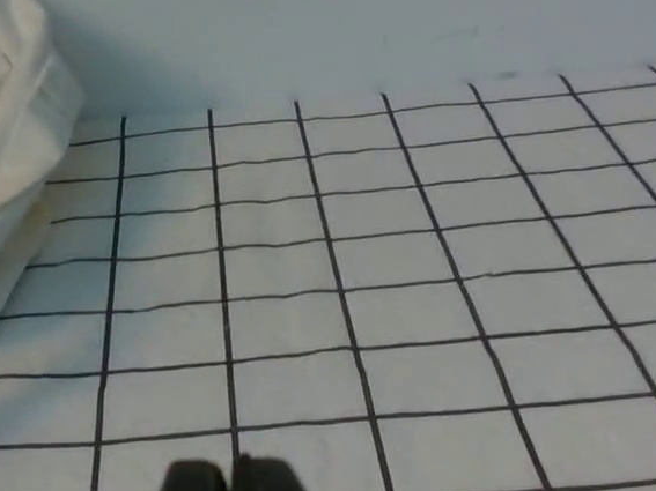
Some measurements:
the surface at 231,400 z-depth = 38.5 cm
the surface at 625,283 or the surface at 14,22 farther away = the surface at 14,22
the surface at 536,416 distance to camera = 37.4 cm
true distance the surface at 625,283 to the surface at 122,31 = 29.2 cm
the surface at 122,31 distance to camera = 56.3 cm
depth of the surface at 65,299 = 43.8 cm
